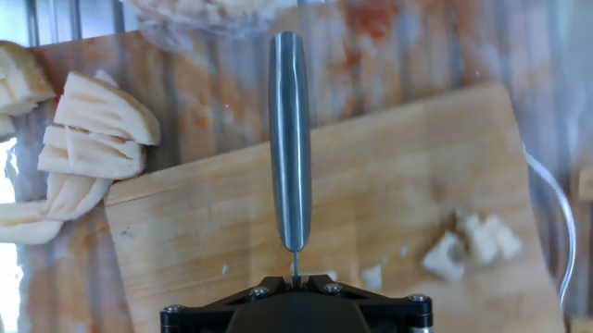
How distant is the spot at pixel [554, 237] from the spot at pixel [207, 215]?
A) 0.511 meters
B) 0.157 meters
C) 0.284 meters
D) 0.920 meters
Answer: C)
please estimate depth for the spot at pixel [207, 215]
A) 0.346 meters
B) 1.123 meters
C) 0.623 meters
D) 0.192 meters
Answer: A)
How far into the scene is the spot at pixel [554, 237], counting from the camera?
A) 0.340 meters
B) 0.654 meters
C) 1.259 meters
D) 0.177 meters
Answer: A)
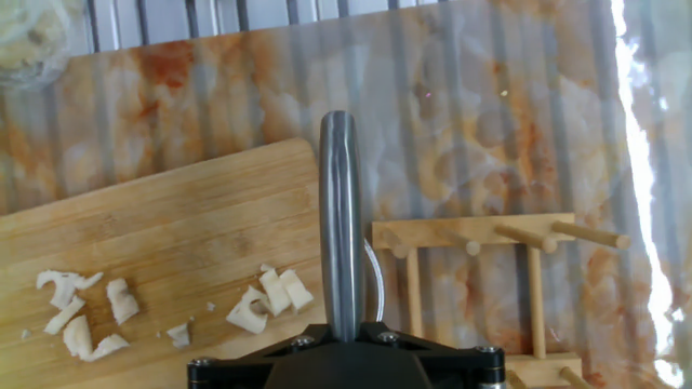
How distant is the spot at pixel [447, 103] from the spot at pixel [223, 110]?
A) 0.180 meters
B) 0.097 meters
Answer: A)
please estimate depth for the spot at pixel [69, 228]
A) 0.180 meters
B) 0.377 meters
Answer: B)
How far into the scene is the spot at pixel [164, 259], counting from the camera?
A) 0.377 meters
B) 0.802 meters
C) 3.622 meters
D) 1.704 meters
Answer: A)
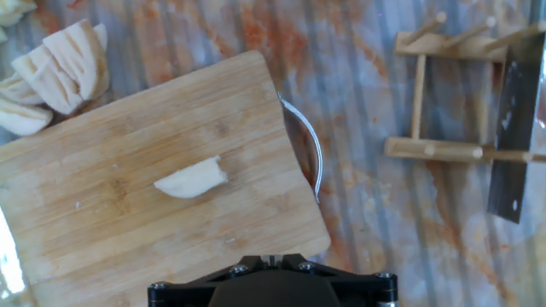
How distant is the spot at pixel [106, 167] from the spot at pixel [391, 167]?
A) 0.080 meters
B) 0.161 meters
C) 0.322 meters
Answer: C)
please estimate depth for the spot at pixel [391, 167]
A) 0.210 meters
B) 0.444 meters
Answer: B)
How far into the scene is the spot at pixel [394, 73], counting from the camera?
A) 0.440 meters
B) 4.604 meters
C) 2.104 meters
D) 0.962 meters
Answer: A)
